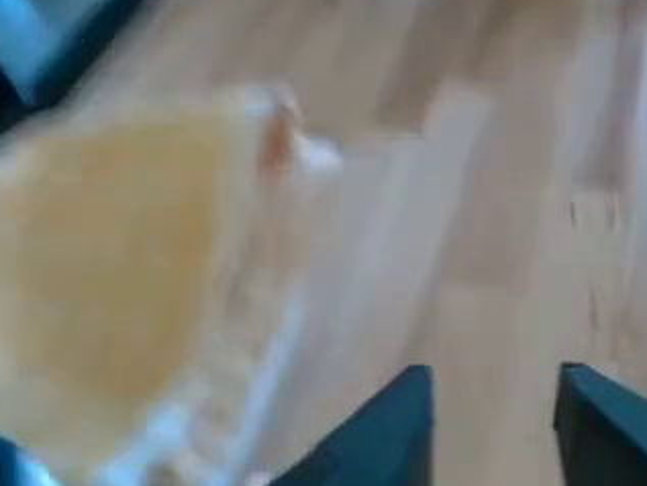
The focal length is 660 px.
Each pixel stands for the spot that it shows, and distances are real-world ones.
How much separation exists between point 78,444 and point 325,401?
110 millimetres

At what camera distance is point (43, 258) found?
374 millimetres

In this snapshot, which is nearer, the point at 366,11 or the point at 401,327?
the point at 401,327

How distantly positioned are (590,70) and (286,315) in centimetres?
26.0

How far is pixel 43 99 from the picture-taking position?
0.526 metres

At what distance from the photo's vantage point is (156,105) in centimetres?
49.5

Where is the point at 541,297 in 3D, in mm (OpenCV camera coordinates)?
(114, 28, 331)

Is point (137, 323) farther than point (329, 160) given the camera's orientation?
No

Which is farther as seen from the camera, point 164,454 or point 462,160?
point 462,160

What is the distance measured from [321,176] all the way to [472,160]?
0.094 m

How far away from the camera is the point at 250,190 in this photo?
324 millimetres

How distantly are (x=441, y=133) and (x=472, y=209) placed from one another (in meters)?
0.067

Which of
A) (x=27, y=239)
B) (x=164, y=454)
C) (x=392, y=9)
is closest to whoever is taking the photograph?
(x=164, y=454)

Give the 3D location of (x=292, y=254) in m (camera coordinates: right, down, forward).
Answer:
(-0.016, 0.007, 0.386)

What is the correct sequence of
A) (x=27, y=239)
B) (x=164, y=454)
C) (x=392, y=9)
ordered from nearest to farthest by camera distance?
(x=164, y=454) < (x=27, y=239) < (x=392, y=9)

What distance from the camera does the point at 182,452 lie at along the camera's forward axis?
0.306 metres

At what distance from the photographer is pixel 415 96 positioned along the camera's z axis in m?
0.447

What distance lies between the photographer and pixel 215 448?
1.026ft

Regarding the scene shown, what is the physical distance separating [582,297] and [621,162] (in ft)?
0.327

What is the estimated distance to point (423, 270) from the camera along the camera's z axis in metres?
0.358

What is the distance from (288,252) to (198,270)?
71 millimetres

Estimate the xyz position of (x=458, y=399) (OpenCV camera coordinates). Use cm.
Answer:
(6.5, 7.5, 30.8)

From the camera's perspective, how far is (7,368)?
1.086ft
